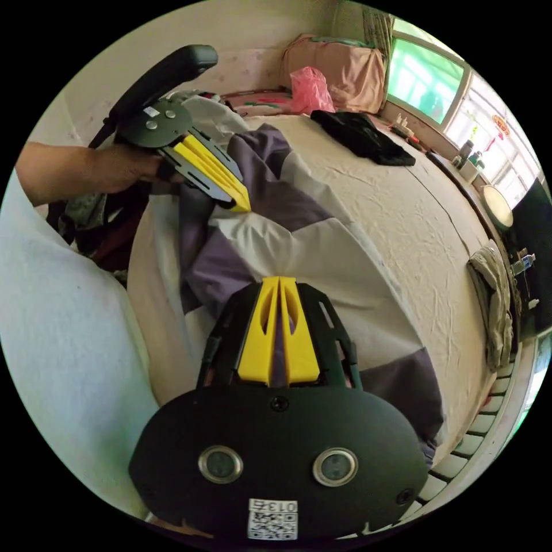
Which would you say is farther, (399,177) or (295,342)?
(399,177)

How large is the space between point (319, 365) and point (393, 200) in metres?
0.41

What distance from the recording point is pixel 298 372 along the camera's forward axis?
5.9 centimetres

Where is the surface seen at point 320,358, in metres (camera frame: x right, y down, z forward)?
(0.019, 0.034, 0.064)

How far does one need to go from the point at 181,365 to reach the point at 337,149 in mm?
589

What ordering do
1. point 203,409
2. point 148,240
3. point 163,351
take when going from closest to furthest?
1. point 203,409
2. point 163,351
3. point 148,240

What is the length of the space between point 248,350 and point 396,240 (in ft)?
1.06

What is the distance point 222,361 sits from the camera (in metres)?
0.06

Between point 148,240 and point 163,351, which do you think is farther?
point 148,240

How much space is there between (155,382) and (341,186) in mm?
473

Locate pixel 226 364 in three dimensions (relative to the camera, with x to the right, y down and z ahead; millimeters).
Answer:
(-22, 36, 61)

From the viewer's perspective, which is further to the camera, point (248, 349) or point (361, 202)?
point (361, 202)

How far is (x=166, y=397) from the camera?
15.1 cm

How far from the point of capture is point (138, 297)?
0.636ft

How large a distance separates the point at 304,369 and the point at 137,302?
26.2 cm

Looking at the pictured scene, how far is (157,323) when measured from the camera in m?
0.18

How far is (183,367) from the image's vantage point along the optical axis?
168 mm

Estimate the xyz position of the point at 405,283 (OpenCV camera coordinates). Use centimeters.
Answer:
(22.0, 0.5, 22.3)

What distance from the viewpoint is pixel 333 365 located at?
6.1cm

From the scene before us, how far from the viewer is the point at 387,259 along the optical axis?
0.24 metres

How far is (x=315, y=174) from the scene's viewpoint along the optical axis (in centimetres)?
29.5

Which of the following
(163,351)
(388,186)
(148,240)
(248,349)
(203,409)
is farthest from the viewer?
(388,186)

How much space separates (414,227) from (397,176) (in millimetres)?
206
